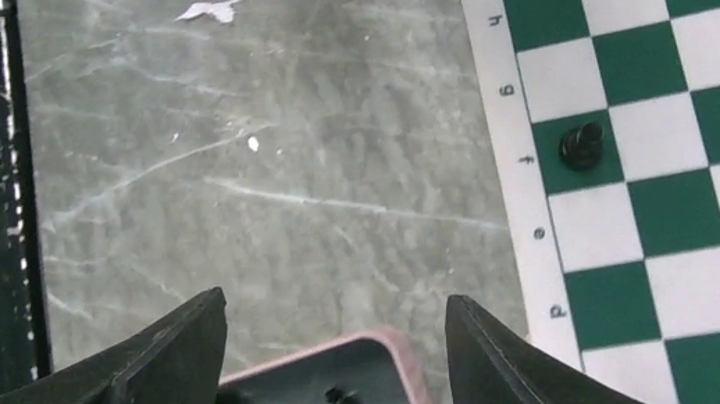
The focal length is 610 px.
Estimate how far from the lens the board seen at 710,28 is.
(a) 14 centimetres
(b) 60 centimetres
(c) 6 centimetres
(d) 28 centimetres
(d) 28 centimetres
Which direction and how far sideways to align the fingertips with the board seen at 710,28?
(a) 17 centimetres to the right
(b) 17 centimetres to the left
(a) 17 centimetres to the right
